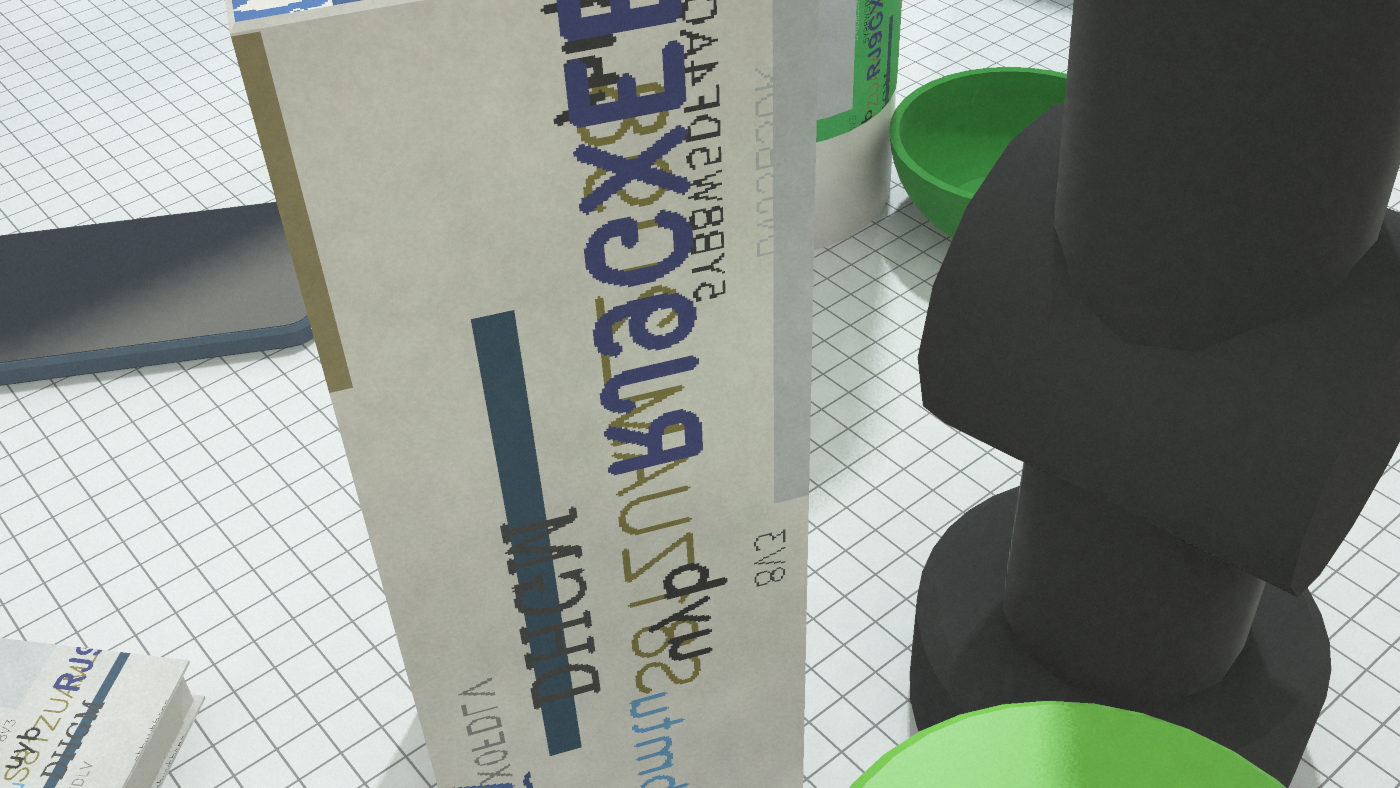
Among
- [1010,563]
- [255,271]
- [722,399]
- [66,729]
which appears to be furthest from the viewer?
[255,271]

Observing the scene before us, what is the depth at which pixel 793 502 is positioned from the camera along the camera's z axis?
233mm

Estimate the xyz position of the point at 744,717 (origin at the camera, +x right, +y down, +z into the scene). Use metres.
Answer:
(0.008, 0.059, 0.267)

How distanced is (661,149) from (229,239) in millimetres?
320

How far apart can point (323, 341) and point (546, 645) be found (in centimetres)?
7.3

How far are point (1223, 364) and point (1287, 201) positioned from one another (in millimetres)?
30

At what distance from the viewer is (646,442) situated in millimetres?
214

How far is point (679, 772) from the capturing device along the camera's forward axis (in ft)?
0.89

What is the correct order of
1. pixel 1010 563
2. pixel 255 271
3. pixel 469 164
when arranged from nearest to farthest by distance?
pixel 469 164, pixel 1010 563, pixel 255 271

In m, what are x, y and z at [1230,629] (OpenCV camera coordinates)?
(0.102, 0.045, 0.282)

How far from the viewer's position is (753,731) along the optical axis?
0.887 feet

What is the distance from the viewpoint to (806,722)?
33.2 cm

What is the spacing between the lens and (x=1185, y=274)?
219 mm

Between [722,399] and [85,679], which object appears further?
[85,679]

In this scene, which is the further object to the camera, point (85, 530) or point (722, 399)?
point (85, 530)

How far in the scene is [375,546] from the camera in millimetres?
211

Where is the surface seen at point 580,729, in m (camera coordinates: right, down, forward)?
(-0.021, 0.058, 0.254)

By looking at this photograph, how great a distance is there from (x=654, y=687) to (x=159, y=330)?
0.25 metres

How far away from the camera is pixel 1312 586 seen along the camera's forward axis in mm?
356

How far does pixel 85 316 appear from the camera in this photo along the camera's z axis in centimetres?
44.0

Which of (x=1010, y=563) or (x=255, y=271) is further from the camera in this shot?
(x=255, y=271)

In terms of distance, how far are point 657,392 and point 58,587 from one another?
0.757 ft

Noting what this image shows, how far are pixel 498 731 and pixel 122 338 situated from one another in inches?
9.48
